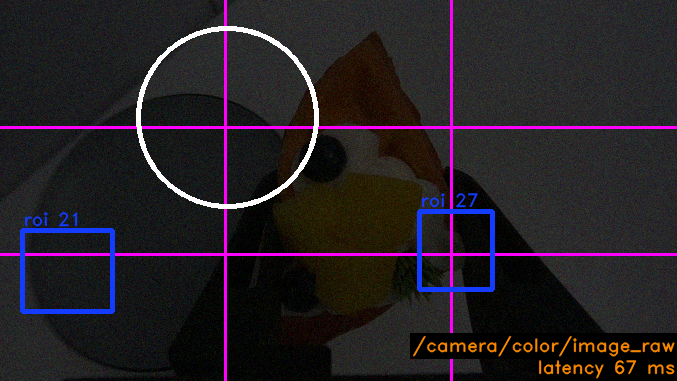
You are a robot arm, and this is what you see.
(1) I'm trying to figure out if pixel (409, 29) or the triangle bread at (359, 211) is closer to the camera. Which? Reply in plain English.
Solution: That's the triangle bread at (359, 211).
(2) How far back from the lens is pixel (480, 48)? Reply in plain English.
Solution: I'd estimate 322 mm.
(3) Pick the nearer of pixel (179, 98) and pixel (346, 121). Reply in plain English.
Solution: Pixel (346, 121) is in front.
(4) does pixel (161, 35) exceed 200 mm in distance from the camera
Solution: yes
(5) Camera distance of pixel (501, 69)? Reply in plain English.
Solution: 313 mm from the camera.
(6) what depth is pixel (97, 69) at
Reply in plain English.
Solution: 307 mm from the camera.
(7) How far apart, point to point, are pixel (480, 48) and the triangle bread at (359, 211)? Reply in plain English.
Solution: My estimate is 299 mm.
